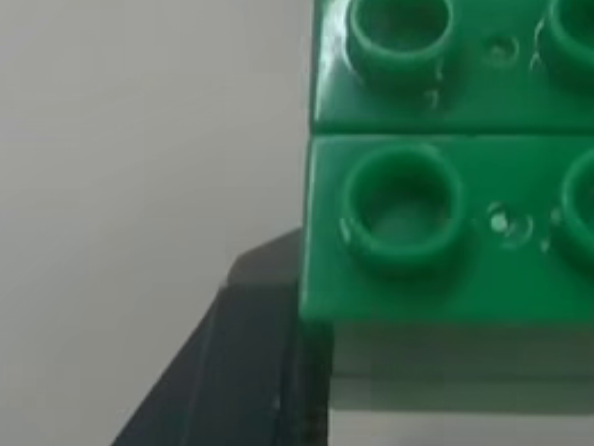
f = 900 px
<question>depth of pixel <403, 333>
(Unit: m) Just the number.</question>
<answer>0.074</answer>
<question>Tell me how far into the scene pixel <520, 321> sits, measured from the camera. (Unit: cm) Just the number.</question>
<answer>7.0</answer>
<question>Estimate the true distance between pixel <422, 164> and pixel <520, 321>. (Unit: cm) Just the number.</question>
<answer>1.5</answer>
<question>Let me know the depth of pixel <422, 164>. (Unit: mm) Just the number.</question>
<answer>73</answer>
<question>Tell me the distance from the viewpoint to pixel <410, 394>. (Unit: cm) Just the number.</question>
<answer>9.2</answer>
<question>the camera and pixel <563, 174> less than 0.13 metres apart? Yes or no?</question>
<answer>Yes</answer>
